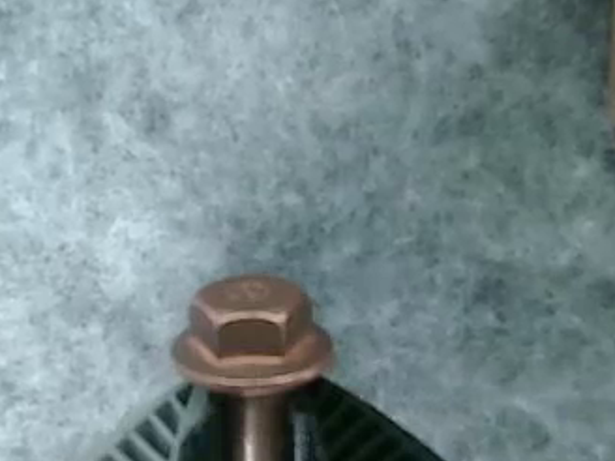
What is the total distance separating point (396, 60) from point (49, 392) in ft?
0.253

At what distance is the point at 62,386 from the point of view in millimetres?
138

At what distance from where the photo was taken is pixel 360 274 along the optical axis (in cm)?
13.6

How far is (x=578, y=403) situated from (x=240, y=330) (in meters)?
0.063

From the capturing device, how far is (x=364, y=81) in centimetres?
13.3

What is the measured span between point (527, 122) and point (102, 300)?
2.88 inches

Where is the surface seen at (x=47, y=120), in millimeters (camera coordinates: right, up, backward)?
(-40, 17, -134)

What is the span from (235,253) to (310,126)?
0.077 feet

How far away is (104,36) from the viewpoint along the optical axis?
13.3 centimetres

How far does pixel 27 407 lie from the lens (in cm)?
13.8

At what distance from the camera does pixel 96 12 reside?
0.435ft

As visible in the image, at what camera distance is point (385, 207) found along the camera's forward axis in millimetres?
135

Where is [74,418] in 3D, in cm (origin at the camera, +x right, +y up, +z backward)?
(-3.8, -3.1, -13.9)

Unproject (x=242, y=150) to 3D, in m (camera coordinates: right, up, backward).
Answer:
(-0.010, 0.012, -0.134)

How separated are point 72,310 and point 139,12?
0.048m

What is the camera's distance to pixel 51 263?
0.447ft

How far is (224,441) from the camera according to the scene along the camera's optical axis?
0.380 ft

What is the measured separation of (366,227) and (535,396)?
0.040 m
